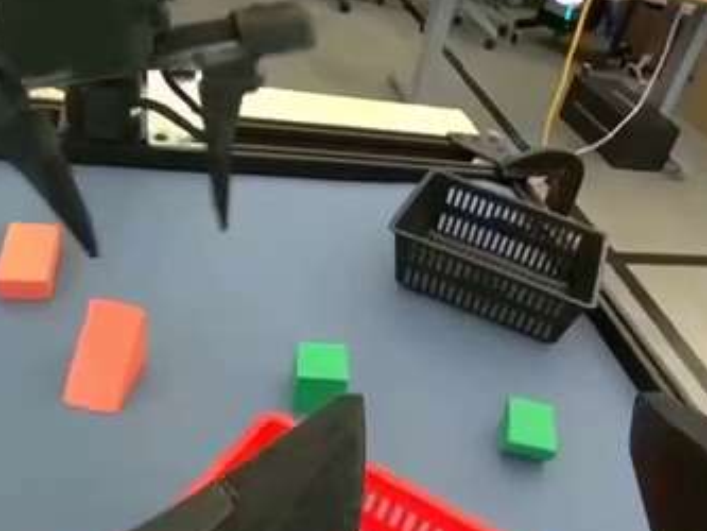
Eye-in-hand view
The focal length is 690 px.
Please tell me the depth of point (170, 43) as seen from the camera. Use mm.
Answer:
315 mm
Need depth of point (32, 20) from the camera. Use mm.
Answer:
253 mm
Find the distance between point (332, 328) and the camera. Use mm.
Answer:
462 mm
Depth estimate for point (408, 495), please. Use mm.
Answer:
300 mm
